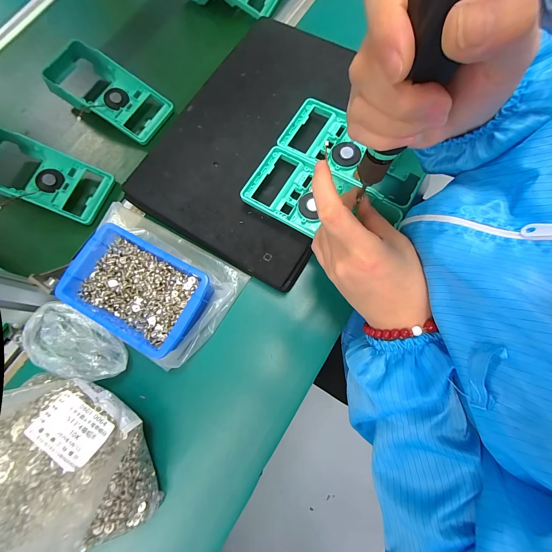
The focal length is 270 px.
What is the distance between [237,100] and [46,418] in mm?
414

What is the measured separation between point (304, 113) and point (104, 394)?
38.7 cm

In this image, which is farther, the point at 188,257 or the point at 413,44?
the point at 188,257

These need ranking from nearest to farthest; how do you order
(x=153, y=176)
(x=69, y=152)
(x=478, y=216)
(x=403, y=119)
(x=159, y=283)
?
1. (x=403, y=119)
2. (x=478, y=216)
3. (x=159, y=283)
4. (x=153, y=176)
5. (x=69, y=152)

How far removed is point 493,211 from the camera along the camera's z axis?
0.702 feet

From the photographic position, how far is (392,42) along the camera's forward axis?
0.12 metres

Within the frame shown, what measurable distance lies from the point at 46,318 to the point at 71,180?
0.643 ft

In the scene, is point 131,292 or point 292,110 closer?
point 131,292

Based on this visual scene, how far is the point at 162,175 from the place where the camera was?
13.56 inches

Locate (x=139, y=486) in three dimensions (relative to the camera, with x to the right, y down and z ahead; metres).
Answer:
(-0.130, 0.201, 0.256)

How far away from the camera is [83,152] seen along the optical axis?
41.2 cm

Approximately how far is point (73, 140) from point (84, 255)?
24.4cm

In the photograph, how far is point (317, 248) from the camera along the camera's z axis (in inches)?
10.18

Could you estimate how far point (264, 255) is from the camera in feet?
1.01

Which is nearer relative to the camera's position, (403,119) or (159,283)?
(403,119)

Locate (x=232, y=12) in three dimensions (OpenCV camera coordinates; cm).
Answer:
(-7.3, -44.4, 45.0)

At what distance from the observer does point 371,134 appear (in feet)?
0.54

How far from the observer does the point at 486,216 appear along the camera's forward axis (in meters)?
0.21

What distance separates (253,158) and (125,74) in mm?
254

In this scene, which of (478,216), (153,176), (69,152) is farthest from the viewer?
(69,152)

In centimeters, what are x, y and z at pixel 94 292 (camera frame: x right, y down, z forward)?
(-20.4, 1.8, 30.1)

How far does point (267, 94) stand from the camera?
367 mm

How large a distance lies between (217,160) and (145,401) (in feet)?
0.99
